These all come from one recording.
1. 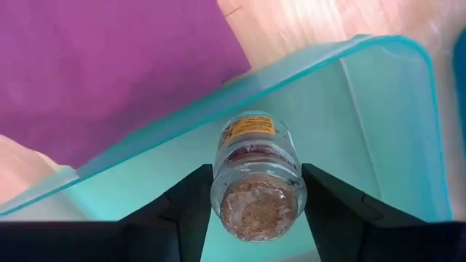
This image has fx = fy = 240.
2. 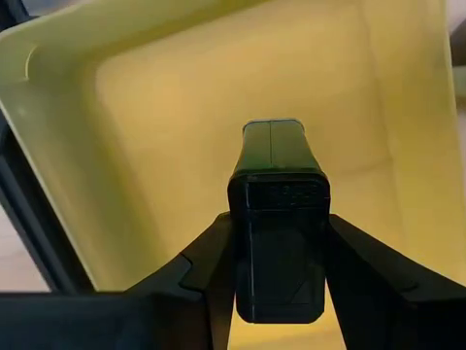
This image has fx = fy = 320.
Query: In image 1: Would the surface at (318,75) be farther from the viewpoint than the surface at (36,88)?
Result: yes
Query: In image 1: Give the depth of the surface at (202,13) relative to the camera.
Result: I'd estimate 11.7 centimetres.
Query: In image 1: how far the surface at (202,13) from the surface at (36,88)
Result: Roughly 8.1 centimetres in a straight line.
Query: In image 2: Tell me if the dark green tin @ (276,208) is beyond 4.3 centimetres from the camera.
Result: yes
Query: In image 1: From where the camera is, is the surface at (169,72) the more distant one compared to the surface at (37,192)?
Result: no
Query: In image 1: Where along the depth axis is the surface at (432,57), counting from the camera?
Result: Roughly 13.9 centimetres.
